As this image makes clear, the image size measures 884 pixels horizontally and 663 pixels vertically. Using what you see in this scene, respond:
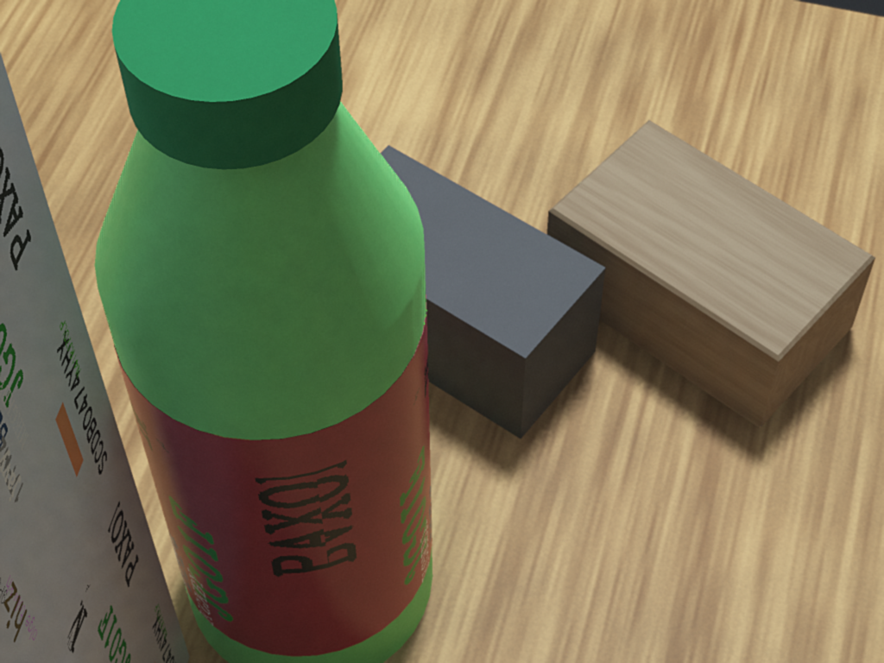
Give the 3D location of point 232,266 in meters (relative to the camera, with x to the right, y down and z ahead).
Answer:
(-0.030, -0.009, 0.231)

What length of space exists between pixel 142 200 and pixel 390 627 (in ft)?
0.406

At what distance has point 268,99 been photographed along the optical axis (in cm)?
21.0

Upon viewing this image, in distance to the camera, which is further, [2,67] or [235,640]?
[235,640]

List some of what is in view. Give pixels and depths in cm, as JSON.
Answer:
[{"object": "bottle", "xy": [271, 331], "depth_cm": 23.7}]

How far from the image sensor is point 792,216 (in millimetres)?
366

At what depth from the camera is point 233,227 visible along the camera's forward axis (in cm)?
22.7

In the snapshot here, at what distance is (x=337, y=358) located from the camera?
243 millimetres

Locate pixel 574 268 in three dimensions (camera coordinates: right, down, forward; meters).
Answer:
(0.029, -0.014, 0.353)

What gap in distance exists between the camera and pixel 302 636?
31.1 cm

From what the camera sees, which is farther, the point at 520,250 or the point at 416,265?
the point at 520,250

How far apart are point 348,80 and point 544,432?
120 mm

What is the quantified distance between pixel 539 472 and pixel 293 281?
0.139m

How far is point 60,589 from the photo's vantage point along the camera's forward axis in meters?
0.249

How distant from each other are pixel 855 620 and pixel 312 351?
155mm

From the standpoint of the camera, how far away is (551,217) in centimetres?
36.9

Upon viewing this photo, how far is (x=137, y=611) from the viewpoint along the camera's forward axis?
0.956 ft

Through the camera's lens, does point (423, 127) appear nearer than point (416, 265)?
No
